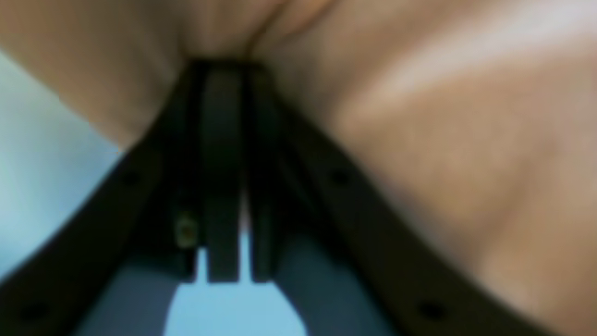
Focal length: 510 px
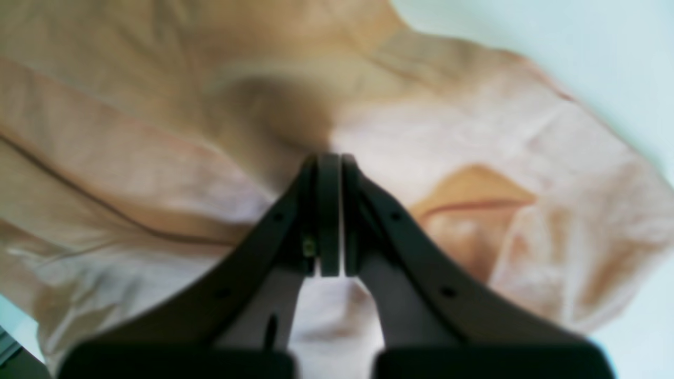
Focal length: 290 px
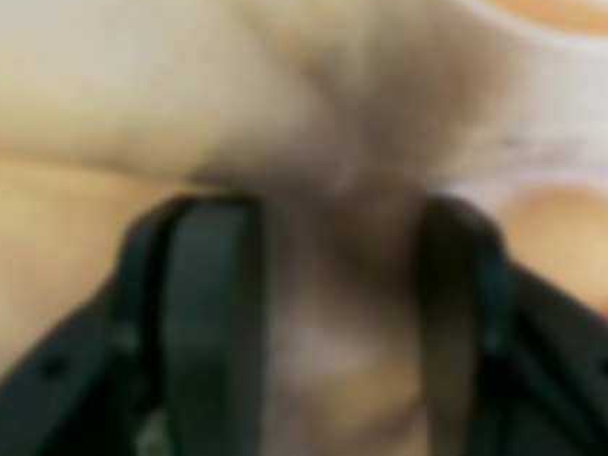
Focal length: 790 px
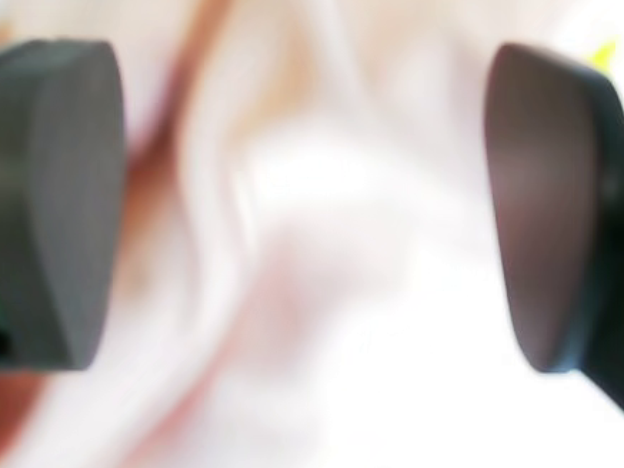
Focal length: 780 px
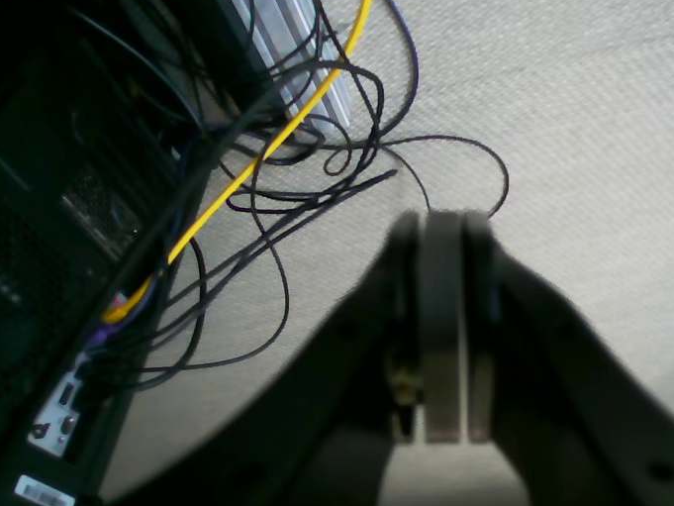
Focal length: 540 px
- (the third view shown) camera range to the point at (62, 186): 13.9 centimetres.
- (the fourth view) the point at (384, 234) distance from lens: 24.3 centimetres.
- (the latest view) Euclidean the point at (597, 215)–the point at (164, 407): 88.0 centimetres.
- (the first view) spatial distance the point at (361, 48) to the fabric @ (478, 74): 2.7 centimetres.
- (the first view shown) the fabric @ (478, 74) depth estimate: 11.7 centimetres.
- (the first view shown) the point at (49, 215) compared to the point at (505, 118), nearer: The point at (505, 118).
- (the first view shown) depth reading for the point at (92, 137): 14.0 centimetres.
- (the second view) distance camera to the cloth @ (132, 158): 14.0 centimetres.
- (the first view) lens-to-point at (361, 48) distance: 11.3 centimetres.
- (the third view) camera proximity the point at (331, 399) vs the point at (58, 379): The point at (58, 379).
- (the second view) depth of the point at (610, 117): 14.1 centimetres.
